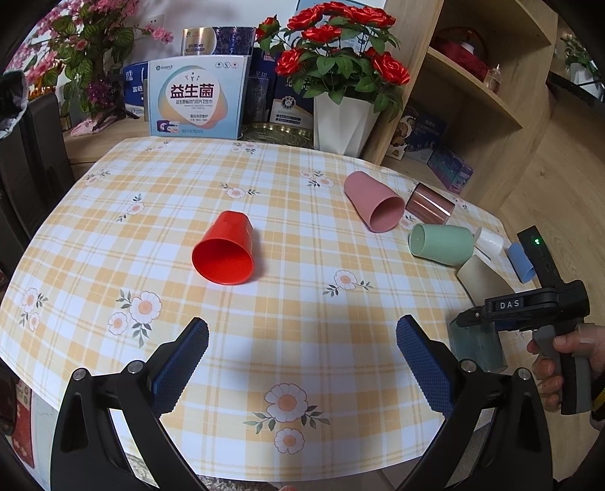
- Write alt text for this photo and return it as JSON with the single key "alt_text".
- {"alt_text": "A robot gripper over a table with a yellow checked floral cloth, with several colored cups lying on their sides and a hand holding another gripper device at the right."}
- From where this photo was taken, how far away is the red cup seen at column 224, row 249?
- about 0.267 m
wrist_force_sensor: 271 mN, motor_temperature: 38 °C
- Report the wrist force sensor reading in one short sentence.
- The wrist force sensor reads 271 mN.
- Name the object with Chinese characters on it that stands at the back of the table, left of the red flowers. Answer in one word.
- Box
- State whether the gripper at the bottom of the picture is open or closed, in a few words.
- The gripper is open.
